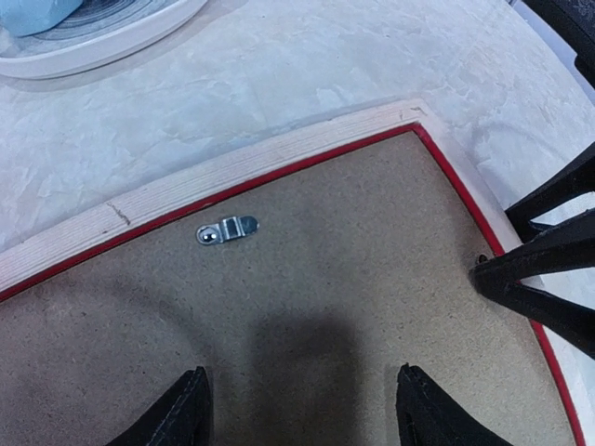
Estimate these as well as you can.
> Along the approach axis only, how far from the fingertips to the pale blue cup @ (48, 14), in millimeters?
119 millimeters
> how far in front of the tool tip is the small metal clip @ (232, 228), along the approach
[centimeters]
5.0 centimeters
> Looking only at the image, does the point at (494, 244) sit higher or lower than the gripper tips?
higher
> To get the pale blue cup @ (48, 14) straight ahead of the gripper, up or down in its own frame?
up
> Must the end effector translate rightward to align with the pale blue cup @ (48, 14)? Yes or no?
no
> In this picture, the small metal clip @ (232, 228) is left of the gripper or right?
left
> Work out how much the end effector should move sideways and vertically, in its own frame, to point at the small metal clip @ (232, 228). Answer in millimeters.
left by 26 millimeters and up by 30 millimeters
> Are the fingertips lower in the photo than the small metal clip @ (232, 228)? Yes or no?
yes
